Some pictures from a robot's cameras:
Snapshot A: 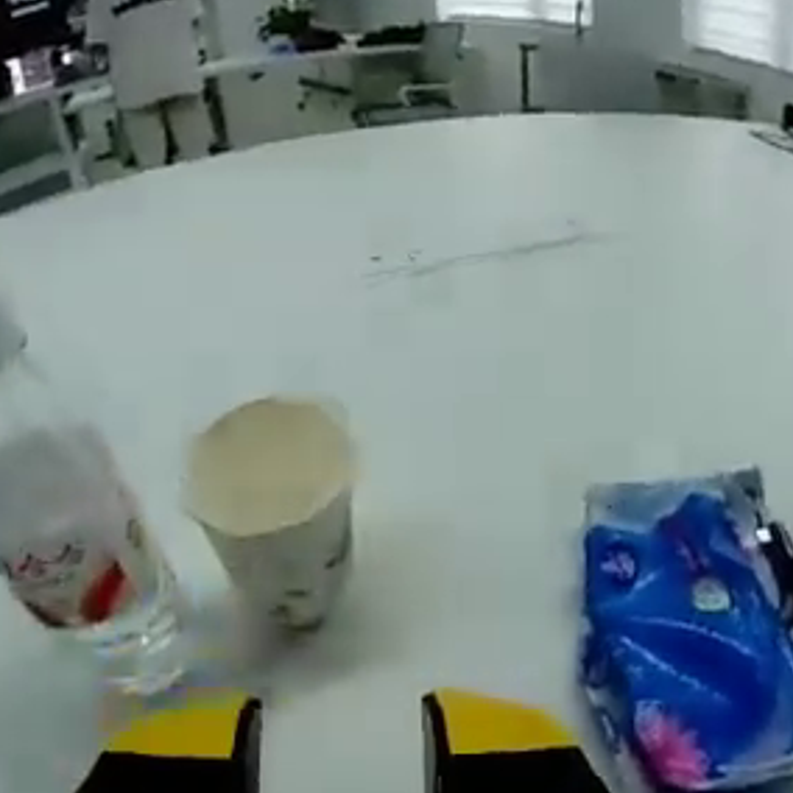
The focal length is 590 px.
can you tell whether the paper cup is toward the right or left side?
Left
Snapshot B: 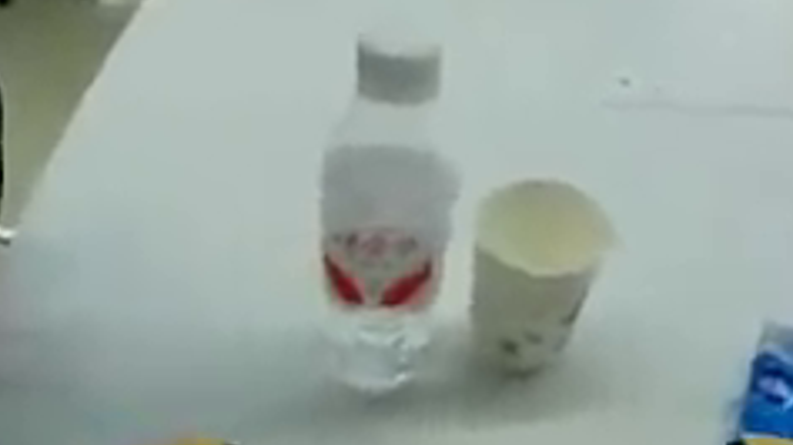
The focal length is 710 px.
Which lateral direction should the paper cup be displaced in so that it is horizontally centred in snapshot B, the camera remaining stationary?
Left
